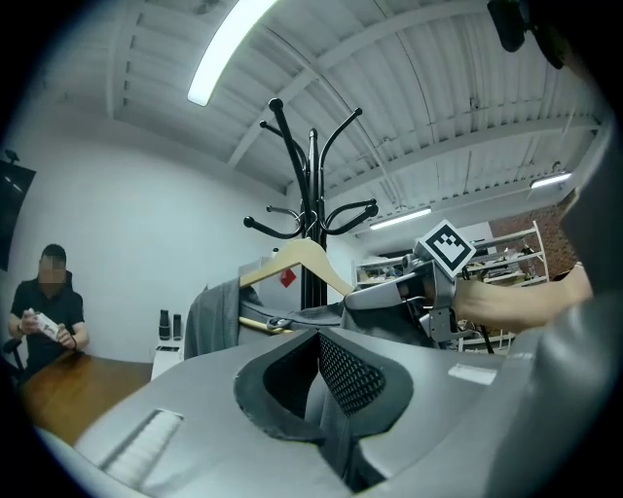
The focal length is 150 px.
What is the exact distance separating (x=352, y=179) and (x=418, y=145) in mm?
996

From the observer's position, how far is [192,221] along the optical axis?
3.794 feet

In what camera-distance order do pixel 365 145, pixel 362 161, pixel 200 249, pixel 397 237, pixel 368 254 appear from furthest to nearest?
pixel 368 254 → pixel 397 237 → pixel 362 161 → pixel 365 145 → pixel 200 249

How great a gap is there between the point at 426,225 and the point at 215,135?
13.409 feet

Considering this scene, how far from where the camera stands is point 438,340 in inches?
5.27

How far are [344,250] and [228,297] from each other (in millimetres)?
2949

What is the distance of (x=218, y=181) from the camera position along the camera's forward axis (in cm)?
140.2

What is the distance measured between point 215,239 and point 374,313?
156.1 centimetres

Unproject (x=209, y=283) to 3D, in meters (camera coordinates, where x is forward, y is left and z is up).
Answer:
(1.203, 0.980, -0.314)

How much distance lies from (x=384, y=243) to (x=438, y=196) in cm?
163.5

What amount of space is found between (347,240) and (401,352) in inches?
130.35

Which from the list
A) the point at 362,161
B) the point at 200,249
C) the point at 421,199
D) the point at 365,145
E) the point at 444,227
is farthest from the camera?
the point at 421,199

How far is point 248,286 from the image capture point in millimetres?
261

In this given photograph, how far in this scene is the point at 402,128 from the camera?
118.3 centimetres

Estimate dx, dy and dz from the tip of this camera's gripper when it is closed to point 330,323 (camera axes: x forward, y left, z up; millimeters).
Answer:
(100, -18, -59)

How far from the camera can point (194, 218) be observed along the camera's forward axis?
1174 mm

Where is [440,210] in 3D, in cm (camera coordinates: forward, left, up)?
(232.1, -251.7, 79.3)

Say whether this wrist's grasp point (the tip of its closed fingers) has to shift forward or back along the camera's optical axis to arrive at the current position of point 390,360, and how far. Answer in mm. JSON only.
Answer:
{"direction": "back", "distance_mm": 52}

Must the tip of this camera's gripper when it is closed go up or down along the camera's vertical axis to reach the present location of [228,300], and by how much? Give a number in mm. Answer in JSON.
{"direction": "down", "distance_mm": 38}

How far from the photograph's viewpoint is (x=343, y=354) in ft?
0.248

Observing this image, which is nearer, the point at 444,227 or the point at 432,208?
the point at 444,227

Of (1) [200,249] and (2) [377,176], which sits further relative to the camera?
(2) [377,176]

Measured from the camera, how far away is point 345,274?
9.533 feet

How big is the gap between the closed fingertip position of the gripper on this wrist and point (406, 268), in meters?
0.189

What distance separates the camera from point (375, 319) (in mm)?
192

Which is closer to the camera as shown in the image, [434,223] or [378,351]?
[378,351]

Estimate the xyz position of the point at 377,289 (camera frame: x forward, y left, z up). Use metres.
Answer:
(0.185, -0.086, -0.053)
